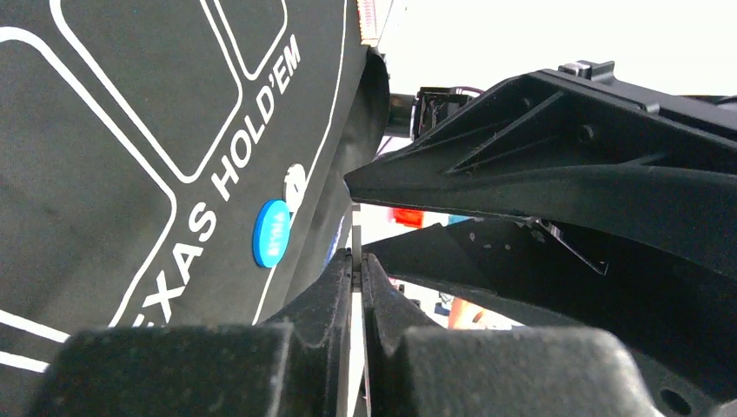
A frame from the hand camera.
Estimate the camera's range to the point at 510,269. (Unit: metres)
0.142

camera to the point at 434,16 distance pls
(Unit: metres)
0.720

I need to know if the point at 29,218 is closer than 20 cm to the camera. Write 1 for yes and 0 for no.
1

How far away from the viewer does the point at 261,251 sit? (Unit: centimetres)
26.0

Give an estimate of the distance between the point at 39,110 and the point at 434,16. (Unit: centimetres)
73.9

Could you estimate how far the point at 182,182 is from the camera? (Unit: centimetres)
17.9

